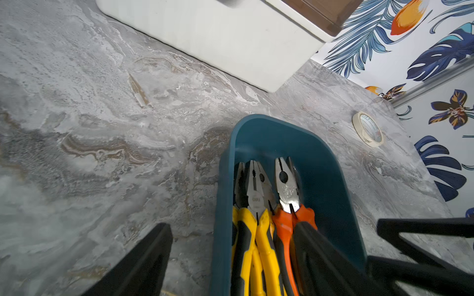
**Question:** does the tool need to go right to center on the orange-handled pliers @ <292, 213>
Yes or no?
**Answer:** yes

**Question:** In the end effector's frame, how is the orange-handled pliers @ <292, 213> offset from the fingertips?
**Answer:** right by 6.5cm, then down by 6.4cm, then forward by 6.7cm

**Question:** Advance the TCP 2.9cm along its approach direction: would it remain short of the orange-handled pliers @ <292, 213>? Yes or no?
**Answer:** yes

